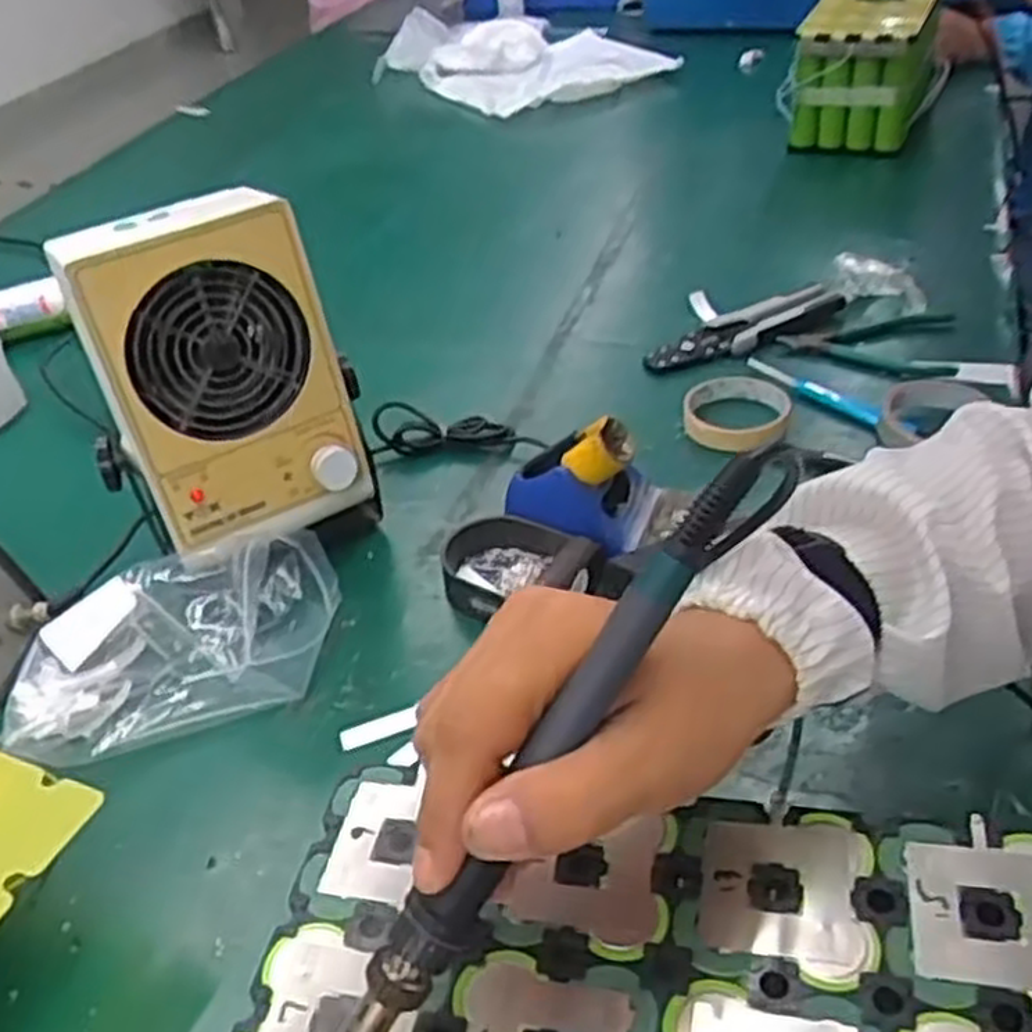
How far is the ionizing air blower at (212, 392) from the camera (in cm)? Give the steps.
Edge pixels: (158, 207), (282, 532)
Physical size ≈ 23.6 cm
Size in pixels = √((282 - 158)² + (532 - 207)²) = 348 px
Focal length ≈ 1010 px
Depth = focal length × physical size / size in pixels = 1010 × 23.6 / 348 = 68.5 cm
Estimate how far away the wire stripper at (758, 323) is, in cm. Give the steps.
Edge pixels: (643, 364), (846, 298)
Physical size ≈ 19.4 cm
Size in pixels = √((846 - 643)² + (364 - 298)²) = 213 px
Depth = focal length × physical size / size in pixels = 1010 × 19.4 / 213 = 92.0 cm
